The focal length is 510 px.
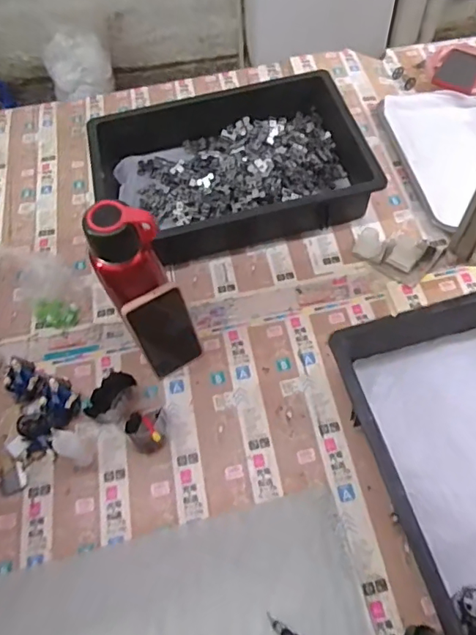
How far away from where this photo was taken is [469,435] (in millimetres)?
645

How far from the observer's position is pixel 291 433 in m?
0.670

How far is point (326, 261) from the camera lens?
801mm

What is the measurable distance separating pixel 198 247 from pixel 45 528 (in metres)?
0.442

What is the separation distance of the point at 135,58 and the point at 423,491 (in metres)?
1.932

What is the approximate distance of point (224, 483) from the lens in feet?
2.122

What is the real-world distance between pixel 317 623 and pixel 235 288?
459mm

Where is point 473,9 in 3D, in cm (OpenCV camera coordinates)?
(97.5, -127.1, 201.3)

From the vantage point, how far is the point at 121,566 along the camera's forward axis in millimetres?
612

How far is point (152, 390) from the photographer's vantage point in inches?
28.15

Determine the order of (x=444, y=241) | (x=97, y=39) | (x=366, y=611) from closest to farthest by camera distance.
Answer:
(x=366, y=611)
(x=444, y=241)
(x=97, y=39)

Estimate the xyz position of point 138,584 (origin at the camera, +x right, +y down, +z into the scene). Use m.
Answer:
(-0.115, 0.310, 0.601)

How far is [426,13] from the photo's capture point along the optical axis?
1.846m

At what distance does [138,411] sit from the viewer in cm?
68.8

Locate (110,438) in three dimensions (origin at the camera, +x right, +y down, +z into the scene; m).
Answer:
(-0.167, 0.160, 0.683)

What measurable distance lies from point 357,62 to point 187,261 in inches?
23.63

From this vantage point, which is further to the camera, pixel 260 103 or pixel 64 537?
pixel 260 103

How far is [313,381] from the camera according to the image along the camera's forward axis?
0.704 meters

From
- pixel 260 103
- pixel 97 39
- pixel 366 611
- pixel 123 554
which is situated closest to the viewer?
pixel 366 611

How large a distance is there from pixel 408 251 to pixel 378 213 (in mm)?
113

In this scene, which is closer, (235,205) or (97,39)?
(235,205)

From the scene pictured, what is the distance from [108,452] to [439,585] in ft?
1.377

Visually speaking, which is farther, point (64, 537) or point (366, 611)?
point (64, 537)
